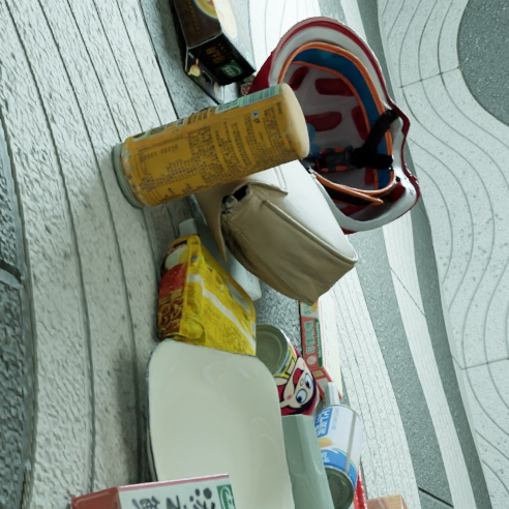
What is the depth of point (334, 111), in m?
1.02
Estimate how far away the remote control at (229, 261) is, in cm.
89.5
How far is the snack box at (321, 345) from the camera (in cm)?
119.4
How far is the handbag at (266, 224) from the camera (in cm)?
85.1
